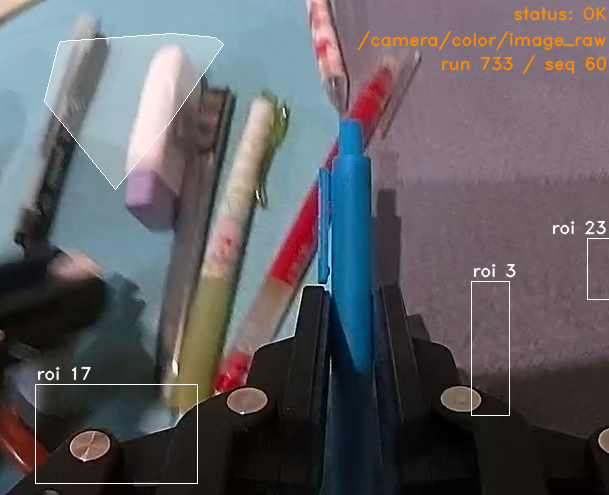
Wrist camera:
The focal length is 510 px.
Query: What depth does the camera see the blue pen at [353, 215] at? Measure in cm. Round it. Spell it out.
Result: thirteen centimetres
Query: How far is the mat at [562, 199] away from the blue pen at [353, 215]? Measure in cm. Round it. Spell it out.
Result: seven centimetres
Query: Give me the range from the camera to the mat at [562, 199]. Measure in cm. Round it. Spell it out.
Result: fifteen centimetres
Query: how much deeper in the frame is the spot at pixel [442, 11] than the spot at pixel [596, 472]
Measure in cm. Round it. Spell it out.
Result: fourteen centimetres
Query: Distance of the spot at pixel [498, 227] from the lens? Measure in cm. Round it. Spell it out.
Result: fifteen centimetres
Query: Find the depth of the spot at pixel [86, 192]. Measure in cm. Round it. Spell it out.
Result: twenty-one centimetres
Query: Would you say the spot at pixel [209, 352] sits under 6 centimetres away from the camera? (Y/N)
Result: N
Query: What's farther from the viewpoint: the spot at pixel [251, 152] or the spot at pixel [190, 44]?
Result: the spot at pixel [190, 44]
